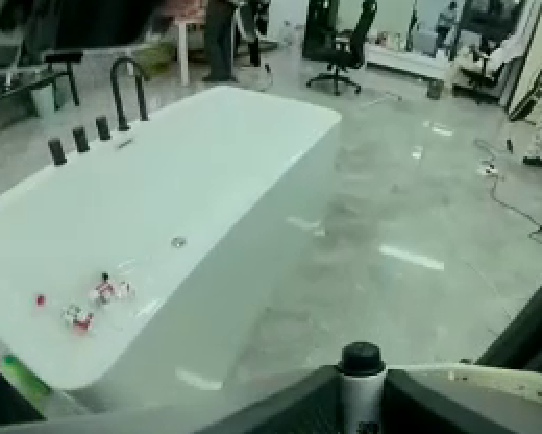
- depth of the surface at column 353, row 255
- 164.1 cm
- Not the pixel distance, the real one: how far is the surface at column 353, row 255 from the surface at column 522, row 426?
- 164.5 cm
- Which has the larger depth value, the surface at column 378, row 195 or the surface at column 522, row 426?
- the surface at column 378, row 195
